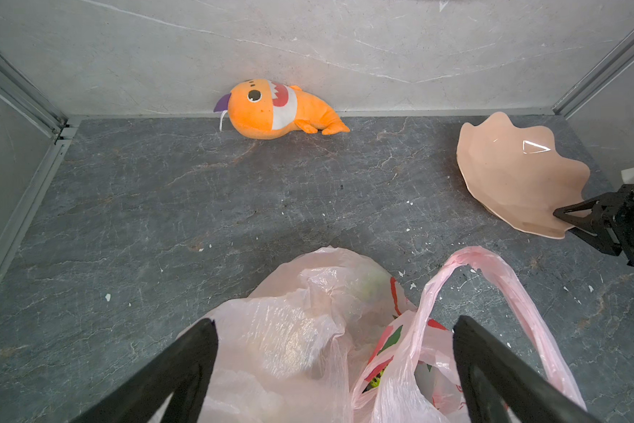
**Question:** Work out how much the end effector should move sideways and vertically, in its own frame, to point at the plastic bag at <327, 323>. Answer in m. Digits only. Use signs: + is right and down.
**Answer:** (-0.008, 0.128)

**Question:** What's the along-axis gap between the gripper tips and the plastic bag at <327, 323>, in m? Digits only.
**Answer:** 0.103

